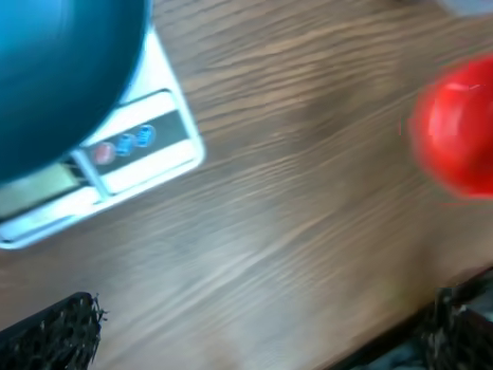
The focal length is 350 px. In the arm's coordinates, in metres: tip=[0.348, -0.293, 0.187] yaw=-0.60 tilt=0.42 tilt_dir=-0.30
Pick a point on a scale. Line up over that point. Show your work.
Scale: at (144, 148)
Going straight down, the gripper lands at: (169, 163)
Offset right in the picture ≈ -0.017 m
Offset up in the picture ≈ 0.013 m
Picture right, in the arm's axes = (cos(yaw), sin(yaw)) = (cos(-0.60), sin(-0.60)) = (0.825, -0.565)
Picture up, in the arm's axes = (-sin(yaw), cos(yaw)) = (0.565, 0.825)
Move = offset right * picture right + offset up * picture up = -0.017 * (0.825, -0.565) + 0.013 * (0.565, 0.825) = (-0.007, 0.020) m
Target = tip + move = (0.348, -0.293) + (-0.007, 0.020) = (0.341, -0.273) m
Length of the move = sqrt((-0.007)^2 + 0.020^2) = 0.021 m
Already lined up (within 0.02 m)? 0.021 >= 0.02, so no
